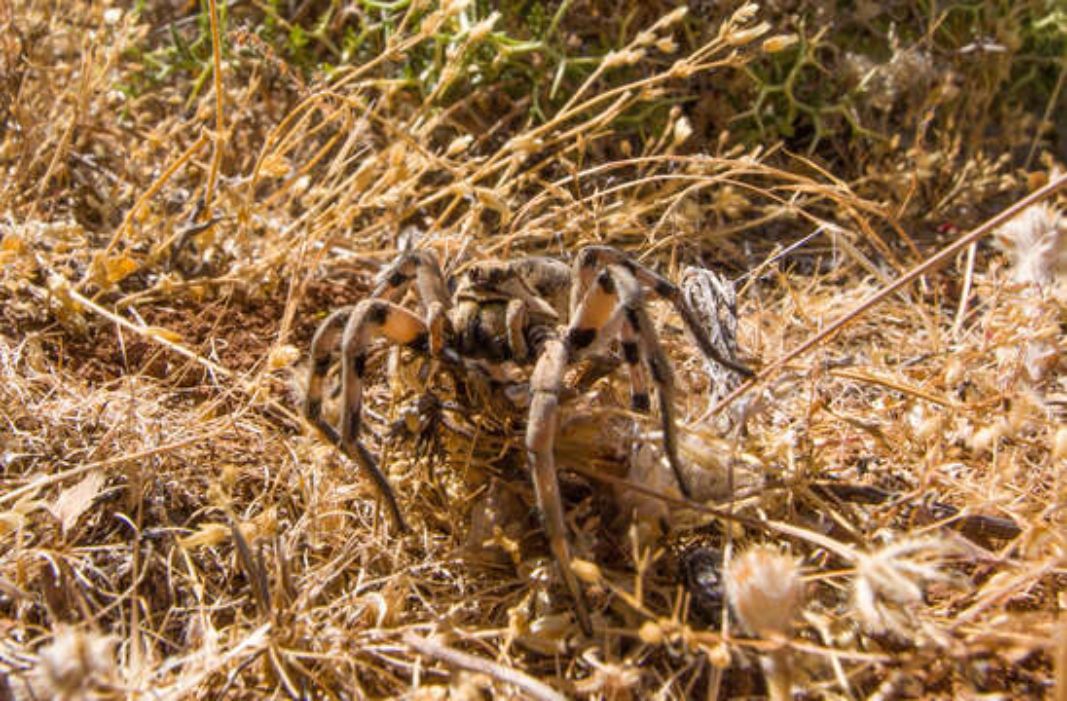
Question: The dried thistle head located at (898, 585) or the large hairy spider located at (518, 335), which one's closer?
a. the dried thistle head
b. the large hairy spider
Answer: a. the dried thistle head

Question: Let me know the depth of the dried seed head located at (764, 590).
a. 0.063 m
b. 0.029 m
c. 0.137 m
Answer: c. 0.137 m

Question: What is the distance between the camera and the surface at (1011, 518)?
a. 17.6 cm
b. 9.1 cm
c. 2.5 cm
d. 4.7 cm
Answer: a. 17.6 cm

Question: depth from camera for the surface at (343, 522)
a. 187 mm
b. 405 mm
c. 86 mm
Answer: a. 187 mm

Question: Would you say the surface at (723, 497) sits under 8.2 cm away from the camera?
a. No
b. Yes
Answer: a. No

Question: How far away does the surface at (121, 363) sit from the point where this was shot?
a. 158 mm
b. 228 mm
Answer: b. 228 mm

